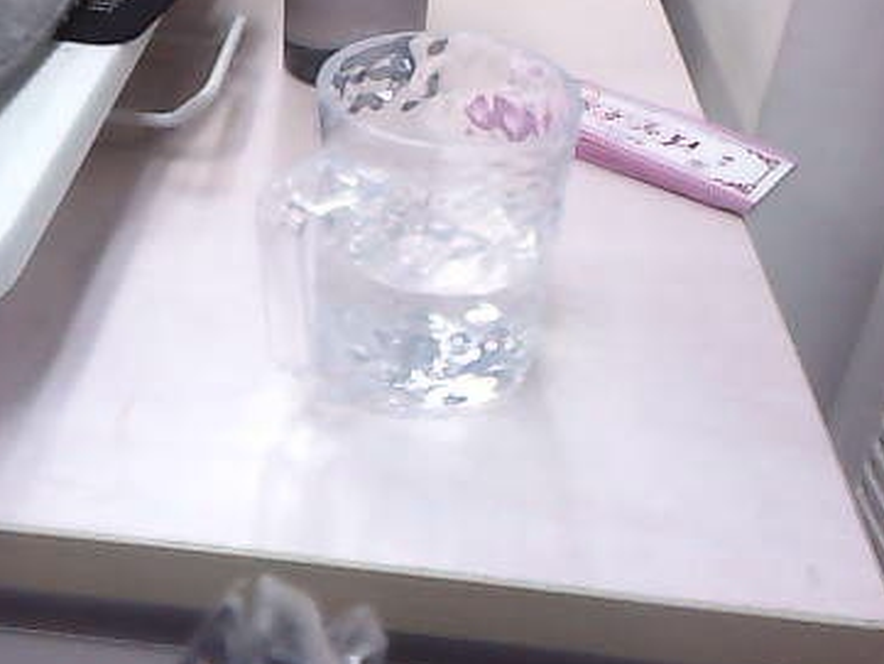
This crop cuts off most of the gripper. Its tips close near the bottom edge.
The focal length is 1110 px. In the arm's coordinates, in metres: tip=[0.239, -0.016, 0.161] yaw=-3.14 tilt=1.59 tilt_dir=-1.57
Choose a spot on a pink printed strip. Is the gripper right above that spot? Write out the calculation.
Pink printed strip: at (679, 143)
Going straight down, the gripper lands: below the image
Gap right in the image ~ 0.146 m
Gap up in the image ~ 0.379 m
Image right, in the arm's axes = (cos(yaw), sin(yaw)) = (cos(-3.14), sin(-3.14)) = (-1.000, -0.002)
Image up, in the arm's axes = (-sin(yaw), cos(yaw)) = (0.002, -1.000)
Move = gap right * image right + gap up * image up = 0.146 * (-1.000, -0.002) + 0.379 * (0.002, -1.000) = (-0.145, -0.379) m
New position = tip + move = (0.239, -0.016) + (-0.145, -0.379) = (0.094, -0.395) m
Distance to move = sqrt((-0.145)**2 + (-0.379)**2) = 0.406 m
Lined up (within 0.02 m)? 0.406 >= 0.02, so no
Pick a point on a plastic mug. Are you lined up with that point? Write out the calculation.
Plastic mug: at (422, 224)
Going straight down, the gripper lands: below the image
Gap right in the image ~ 0.025 m
Gap up in the image ~ 0.215 m
Image right, in the arm's axes = (cos(yaw), sin(yaw)) = (cos(-3.14), sin(-3.14)) = (-1.000, -0.002)
Image up, in the arm's axes = (-sin(yaw), cos(yaw)) = (0.002, -1.000)
Move = gap right * image right + gap up * image up = 0.025 * (-1.000, -0.002) + 0.215 * (0.002, -1.000) = (-0.025, -0.215) m
New position = tip + move = (0.239, -0.016) + (-0.025, -0.215) = (0.214, -0.231) m
Distance to move = sqrt((-0.025)**2 + (-0.215)**2) = 0.216 m
Lined up (within 0.02 m)? 0.216 >= 0.02, so no
